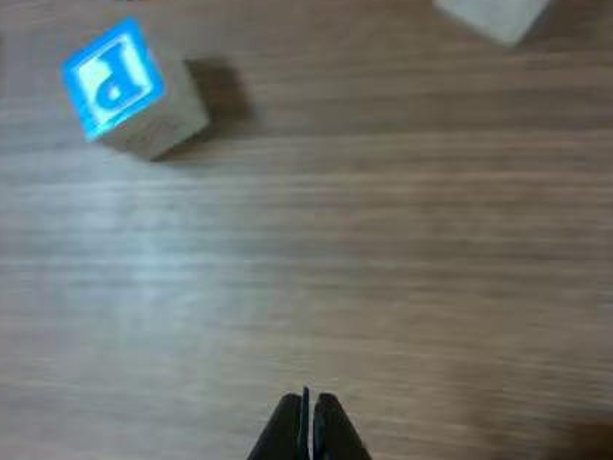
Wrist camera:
Compare the depth of pixel column 350, row 159 and pixel column 49, row 162; which is closer to the camera? -> Pixel column 350, row 159.
Not the pixel distance, the real one: how far is pixel column 49, row 162 from pixel column 472, row 5 in meters? Roughly is fine. -> 0.16 m.
Please determine how far apart pixel column 366, row 376 and pixel column 350, row 159 are. Use meters. Roughly is fine. -> 0.07 m.
So which is further, pixel column 166, row 234 or pixel column 472, row 5? -> Pixel column 166, row 234.
Measure the straight-line distance from pixel column 434, row 90 to pixel column 84, row 222. Use meters. Roughly is fine. -> 0.14 m.
Is pixel column 366, row 376 less than 0.11 m away from where the picture was taken? Answer yes or no. -> No.
